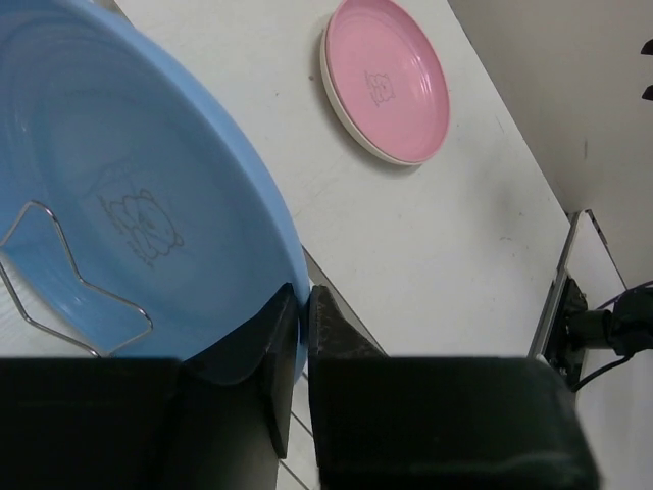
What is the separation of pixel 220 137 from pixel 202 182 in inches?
2.00

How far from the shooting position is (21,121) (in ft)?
0.57

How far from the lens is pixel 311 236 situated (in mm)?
382

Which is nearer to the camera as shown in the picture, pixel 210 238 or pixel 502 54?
pixel 210 238

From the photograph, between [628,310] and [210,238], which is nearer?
[210,238]

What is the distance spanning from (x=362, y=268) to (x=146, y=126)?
0.29 m

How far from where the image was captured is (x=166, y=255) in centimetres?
18.9

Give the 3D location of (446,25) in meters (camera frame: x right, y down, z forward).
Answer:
(0.203, -0.356, 0.631)

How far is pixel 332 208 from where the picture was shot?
40.4 cm

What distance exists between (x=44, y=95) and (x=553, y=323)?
2.271ft

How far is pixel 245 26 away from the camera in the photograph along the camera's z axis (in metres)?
0.38

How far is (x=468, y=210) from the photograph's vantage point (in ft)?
1.83

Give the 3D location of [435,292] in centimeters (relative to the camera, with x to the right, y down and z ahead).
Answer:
(13.8, 5.2, 47.6)

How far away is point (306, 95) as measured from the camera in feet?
1.36

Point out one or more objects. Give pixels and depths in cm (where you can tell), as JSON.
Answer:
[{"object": "light blue plate", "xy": [122, 153], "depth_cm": 16.4}, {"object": "wire divider", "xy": [68, 250]}]

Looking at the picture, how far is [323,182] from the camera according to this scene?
0.41 metres

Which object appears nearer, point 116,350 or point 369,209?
point 116,350

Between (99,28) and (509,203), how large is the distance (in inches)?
25.38
